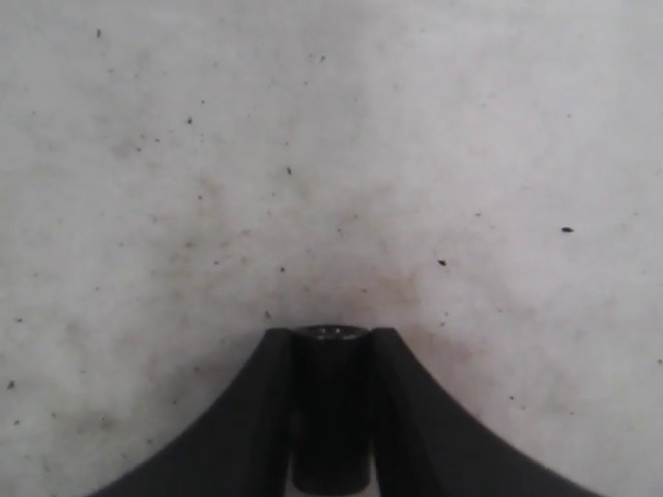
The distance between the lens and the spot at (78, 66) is 12.0 cm.
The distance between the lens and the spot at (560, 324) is 12.9 cm.
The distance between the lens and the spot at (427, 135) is 12.8 cm.
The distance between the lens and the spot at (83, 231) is 11.8 cm.
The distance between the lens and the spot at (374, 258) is 12.5 cm.
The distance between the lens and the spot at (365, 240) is 12.5 cm.
